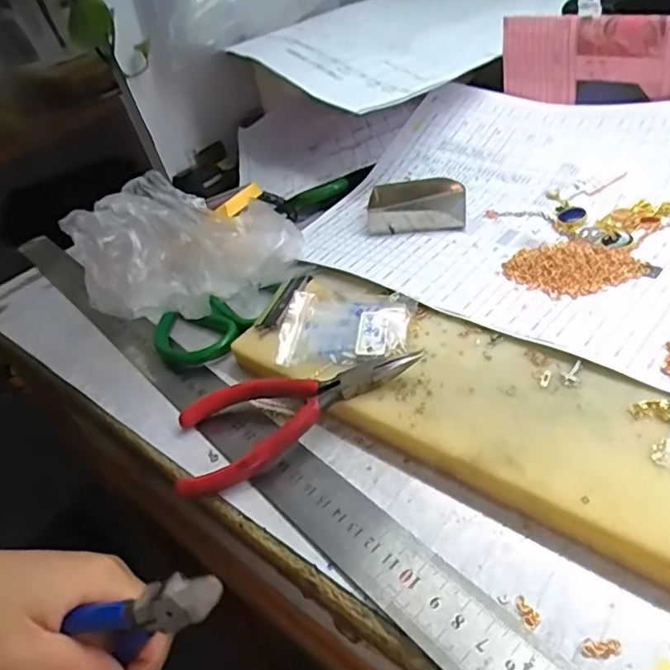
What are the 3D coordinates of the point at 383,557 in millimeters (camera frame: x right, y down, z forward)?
(18, 85, 212)

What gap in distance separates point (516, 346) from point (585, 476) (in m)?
0.076

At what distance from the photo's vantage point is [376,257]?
1.106ft

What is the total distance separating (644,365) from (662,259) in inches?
3.20

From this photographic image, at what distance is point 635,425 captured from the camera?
8.37 inches

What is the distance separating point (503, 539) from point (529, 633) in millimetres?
35

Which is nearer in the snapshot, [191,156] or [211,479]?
[211,479]

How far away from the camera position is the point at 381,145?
0.437 meters

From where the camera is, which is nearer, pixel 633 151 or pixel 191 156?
pixel 633 151

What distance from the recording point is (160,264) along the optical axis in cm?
29.3

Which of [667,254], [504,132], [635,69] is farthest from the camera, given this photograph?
[504,132]

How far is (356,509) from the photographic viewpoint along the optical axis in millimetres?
231

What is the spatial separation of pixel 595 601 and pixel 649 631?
0.017 metres

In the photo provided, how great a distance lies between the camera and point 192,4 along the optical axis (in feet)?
1.481

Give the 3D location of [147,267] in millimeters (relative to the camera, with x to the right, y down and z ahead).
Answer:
(-98, -36, 292)

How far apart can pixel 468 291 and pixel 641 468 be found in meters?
0.128

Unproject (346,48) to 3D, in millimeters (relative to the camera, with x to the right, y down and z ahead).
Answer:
(10, -235, 451)

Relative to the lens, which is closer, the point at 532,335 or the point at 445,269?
the point at 532,335

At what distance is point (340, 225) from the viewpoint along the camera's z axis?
1.268ft

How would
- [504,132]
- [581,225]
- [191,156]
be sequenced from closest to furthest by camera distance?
[581,225], [504,132], [191,156]

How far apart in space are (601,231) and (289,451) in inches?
8.23

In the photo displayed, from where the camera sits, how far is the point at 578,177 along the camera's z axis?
0.352 m

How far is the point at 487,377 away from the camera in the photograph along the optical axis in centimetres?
25.1
